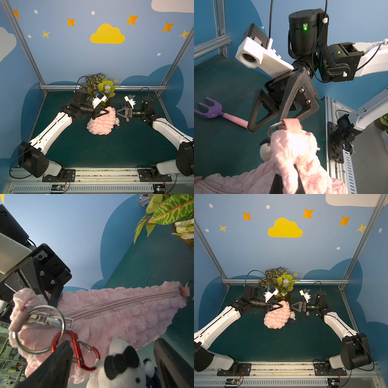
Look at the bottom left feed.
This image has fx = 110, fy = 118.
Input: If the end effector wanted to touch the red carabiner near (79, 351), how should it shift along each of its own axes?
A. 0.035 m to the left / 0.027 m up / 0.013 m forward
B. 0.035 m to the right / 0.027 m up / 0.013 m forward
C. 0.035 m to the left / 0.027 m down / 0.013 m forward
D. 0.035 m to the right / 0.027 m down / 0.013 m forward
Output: C
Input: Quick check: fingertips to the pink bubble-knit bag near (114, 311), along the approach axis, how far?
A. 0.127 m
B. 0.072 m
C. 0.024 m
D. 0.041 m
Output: B
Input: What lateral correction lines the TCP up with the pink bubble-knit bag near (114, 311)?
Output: 0.005 m to the right
